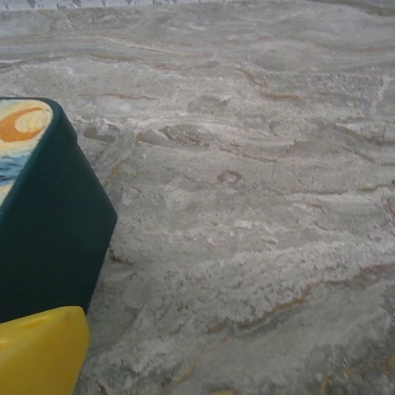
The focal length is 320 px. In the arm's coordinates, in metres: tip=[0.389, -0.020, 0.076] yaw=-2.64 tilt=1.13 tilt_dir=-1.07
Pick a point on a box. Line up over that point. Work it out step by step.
Box: pixel (36, 223)
Spot straight below the gripper: (248, 366)
Error right in the picture ~ -0.074 m
Error up in the picture ~ 0.035 m
Picture right, in the arm's axes = (cos(yaw), sin(yaw)) = (cos(-2.64), sin(-2.64)) = (-0.877, -0.481)
Picture up, in the arm's axes = (-sin(yaw), cos(yaw)) = (0.481, -0.877)
Move = error right * picture right + error up * picture up = -0.074 * (-0.877, -0.481) + 0.035 * (0.481, -0.877) = (0.082, 0.005) m
Target = tip + move = (0.389, -0.020) + (0.082, 0.005) = (0.471, -0.015) m
Length of the move = sqrt(0.082**2 + 0.005**2) = 0.082 m
Lined up before the move (within 0.02 m)? 0.082 >= 0.02, so no
